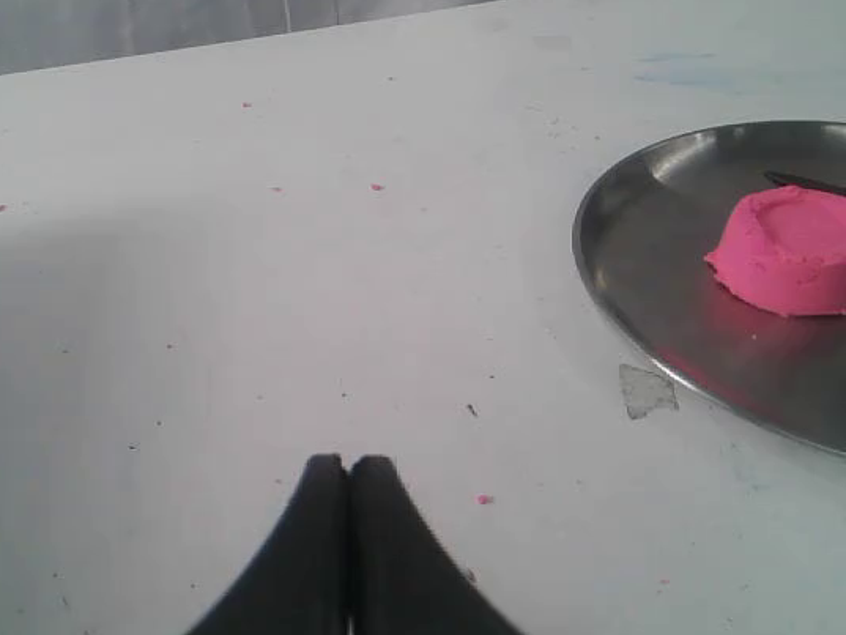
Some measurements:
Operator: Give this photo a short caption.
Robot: Pink lump on a metal dish
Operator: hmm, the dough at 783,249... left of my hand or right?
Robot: Right.
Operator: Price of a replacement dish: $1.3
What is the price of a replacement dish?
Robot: A replacement dish costs $1.3.
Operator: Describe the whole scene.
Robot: A round, dark grey metal dish sits at the right of a white, speckled surface, holding a bright pink moulded lump and a thin dark object. Small pink and dark specks are scattered across the surface. Dark gripper fingers reach in from the bottom edge.
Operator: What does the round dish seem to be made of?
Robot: It seems to be made of metal.
